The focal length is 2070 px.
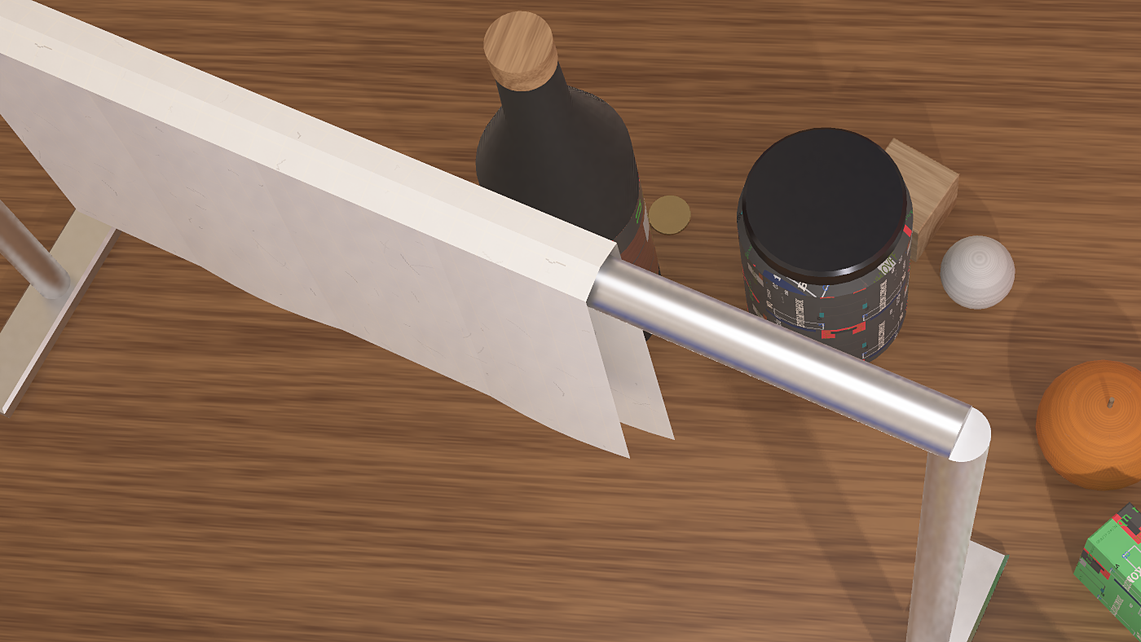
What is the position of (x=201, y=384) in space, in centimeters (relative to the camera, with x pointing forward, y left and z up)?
(117.9, 21.0, -3.6)

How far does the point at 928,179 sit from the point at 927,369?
0.338ft

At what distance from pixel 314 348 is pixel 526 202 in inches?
9.90

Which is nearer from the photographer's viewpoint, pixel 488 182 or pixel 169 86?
pixel 169 86

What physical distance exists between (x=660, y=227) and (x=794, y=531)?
19.2 centimetres

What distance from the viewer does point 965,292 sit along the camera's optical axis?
3.640 ft

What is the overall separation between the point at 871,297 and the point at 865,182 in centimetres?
6.0

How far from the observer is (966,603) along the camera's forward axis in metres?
1.068

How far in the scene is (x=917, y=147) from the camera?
1.176 metres

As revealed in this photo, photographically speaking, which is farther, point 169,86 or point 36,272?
point 36,272

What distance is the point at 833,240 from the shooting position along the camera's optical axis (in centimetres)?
101.2

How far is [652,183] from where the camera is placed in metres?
1.189

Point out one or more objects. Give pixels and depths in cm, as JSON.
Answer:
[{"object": "jar", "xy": [827, 239], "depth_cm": 101.3}, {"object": "coin", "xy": [669, 215], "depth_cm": 117.8}]

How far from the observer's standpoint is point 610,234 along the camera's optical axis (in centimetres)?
100.8

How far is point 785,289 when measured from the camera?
40.50 inches

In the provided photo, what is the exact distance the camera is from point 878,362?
1.133 m

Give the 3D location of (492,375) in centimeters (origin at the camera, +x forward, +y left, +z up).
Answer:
(84.0, 3.2, -2.2)

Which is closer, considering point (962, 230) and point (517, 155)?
point (517, 155)
